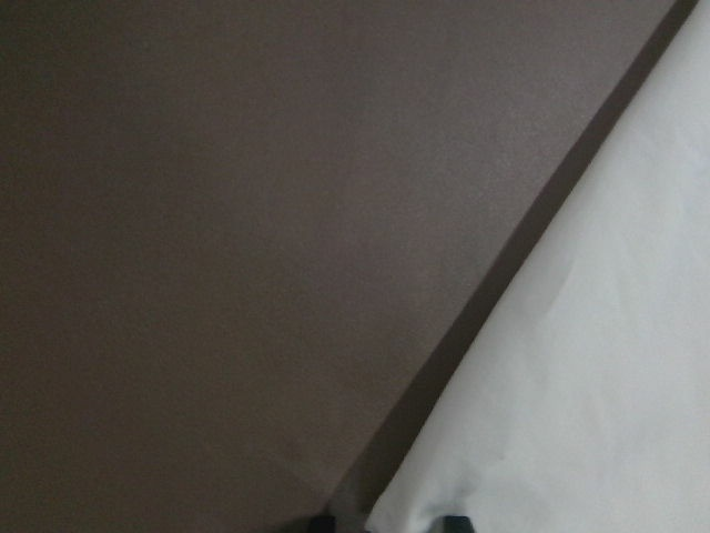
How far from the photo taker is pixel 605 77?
192mm

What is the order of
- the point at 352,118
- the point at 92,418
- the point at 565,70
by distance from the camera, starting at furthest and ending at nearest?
the point at 565,70
the point at 352,118
the point at 92,418

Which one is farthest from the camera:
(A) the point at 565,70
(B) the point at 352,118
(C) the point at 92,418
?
(A) the point at 565,70

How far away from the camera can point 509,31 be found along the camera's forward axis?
0.572ft

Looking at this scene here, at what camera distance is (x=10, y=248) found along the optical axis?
0.120 m

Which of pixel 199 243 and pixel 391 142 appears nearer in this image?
pixel 199 243

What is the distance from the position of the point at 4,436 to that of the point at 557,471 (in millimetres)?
163

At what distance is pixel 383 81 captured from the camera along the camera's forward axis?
156mm

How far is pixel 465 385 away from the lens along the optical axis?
0.554 feet

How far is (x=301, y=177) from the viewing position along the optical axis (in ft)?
0.484

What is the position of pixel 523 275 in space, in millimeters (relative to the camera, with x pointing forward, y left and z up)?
(180, -58, -2)

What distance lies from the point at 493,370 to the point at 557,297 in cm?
3.8

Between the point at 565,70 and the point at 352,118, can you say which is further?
the point at 565,70

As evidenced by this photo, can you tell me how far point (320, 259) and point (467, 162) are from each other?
0.060 metres

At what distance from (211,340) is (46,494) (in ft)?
0.173

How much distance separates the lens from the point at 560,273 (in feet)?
0.611

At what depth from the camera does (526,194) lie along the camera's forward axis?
180 mm

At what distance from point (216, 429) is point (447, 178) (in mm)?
103

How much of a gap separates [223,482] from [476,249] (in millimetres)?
105

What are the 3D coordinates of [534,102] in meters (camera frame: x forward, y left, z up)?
(0.180, -0.062, 0.058)

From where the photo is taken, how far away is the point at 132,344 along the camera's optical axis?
13.1 cm

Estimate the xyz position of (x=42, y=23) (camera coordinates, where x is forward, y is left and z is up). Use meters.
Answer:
(0.121, 0.074, 0.058)
